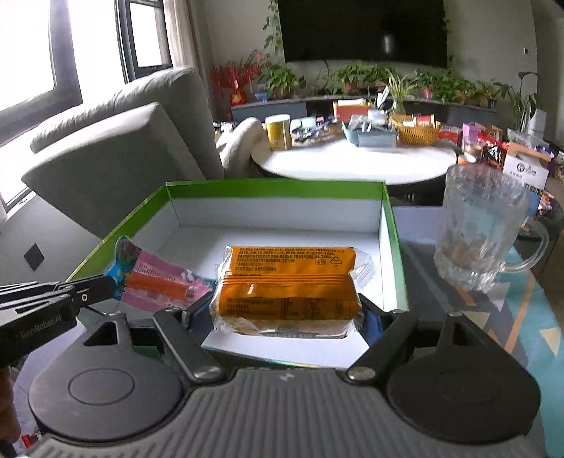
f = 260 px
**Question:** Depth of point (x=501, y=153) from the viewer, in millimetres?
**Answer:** 666 mm

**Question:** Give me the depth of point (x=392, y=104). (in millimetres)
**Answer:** 1039 mm

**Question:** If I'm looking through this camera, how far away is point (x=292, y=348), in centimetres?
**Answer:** 19.3 cm

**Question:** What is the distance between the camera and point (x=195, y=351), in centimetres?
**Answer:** 6.5 cm

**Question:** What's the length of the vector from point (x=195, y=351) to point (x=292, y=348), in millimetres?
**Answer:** 143 mm

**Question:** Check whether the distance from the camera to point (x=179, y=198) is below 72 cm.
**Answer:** yep

